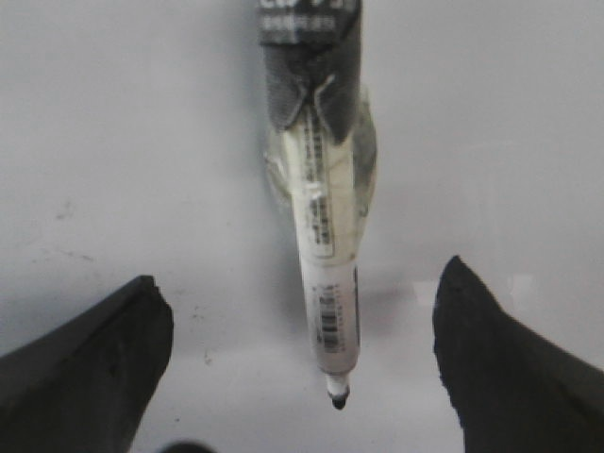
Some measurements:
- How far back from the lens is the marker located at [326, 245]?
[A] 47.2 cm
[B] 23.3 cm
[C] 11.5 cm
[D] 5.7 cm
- [C]
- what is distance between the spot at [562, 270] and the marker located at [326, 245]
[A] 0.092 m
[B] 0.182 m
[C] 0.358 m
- [A]
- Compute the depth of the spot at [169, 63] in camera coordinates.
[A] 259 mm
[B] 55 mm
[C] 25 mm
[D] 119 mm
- [D]
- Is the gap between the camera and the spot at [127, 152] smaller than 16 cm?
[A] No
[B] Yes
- [B]
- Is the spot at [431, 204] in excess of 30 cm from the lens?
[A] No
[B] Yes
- [A]
